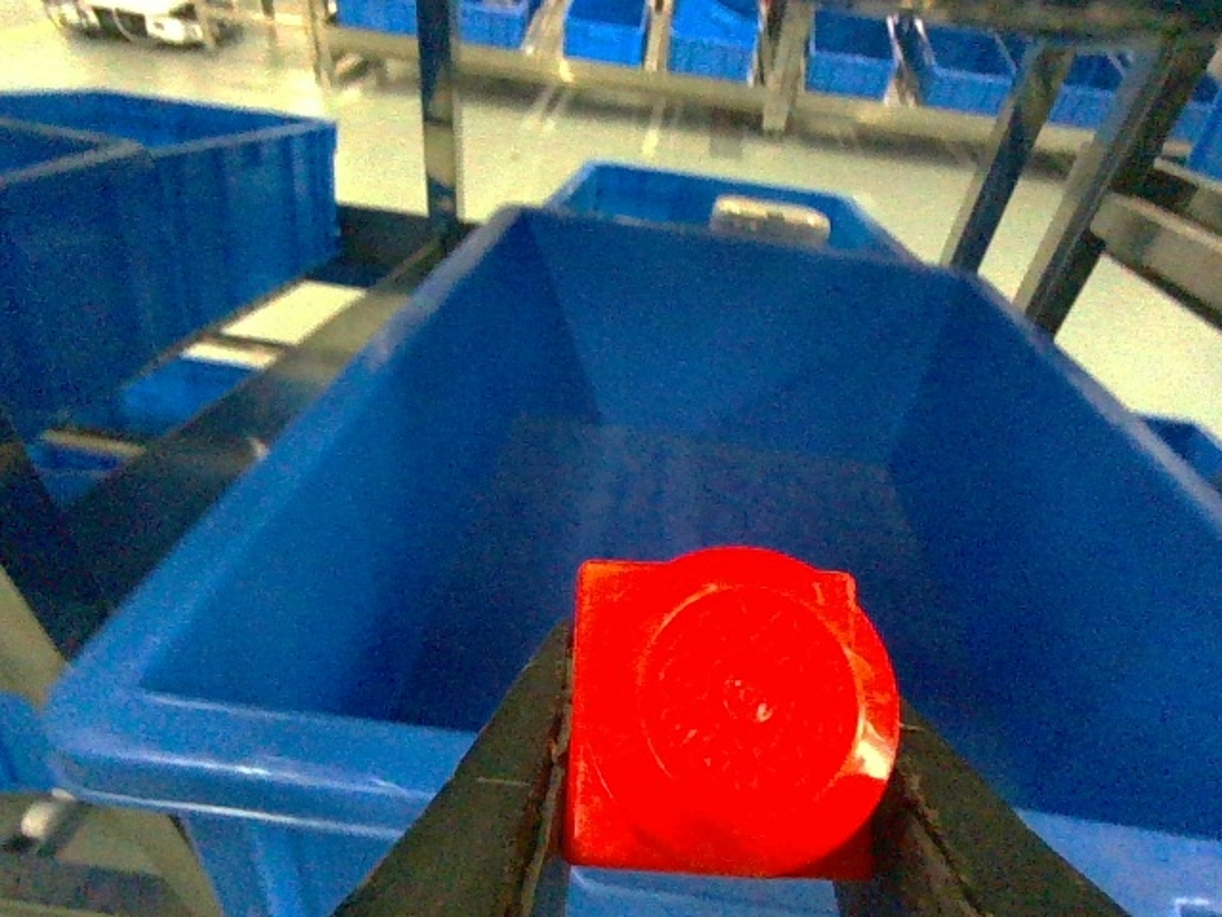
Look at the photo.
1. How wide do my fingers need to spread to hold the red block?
30mm
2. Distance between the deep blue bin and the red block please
130mm
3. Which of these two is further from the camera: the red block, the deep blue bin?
the deep blue bin
